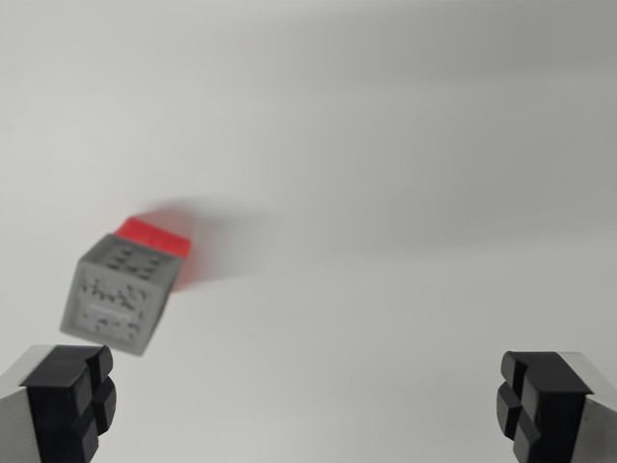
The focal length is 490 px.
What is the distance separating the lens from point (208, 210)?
409 millimetres

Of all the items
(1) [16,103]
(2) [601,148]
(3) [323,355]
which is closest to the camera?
(1) [16,103]

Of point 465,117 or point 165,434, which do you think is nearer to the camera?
point 465,117

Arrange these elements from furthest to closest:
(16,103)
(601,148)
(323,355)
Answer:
(323,355), (601,148), (16,103)

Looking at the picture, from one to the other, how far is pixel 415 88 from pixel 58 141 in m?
0.284

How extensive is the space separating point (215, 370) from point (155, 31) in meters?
0.295

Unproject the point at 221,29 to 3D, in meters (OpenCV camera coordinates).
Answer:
(-0.071, -0.151, 0.365)

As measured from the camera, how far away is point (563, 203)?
0.416m

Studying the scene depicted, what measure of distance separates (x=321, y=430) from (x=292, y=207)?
0.229 metres

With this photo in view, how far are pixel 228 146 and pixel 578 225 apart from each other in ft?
0.997

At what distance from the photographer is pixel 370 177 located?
40.4cm

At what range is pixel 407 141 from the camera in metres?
0.396

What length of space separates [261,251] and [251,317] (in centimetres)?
6.5

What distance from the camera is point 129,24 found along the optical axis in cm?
36.2

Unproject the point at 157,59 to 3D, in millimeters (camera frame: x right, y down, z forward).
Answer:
(-120, -131, 370)

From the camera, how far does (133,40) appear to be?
366mm

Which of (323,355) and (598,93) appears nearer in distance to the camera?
(598,93)

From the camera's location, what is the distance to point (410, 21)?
368 mm

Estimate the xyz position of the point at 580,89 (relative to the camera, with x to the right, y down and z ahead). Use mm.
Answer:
(208, -113, 387)

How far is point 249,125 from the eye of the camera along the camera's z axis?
388 millimetres

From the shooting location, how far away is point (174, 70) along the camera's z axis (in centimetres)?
37.3

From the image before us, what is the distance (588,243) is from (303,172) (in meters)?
0.256

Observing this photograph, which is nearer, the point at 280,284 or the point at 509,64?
the point at 509,64
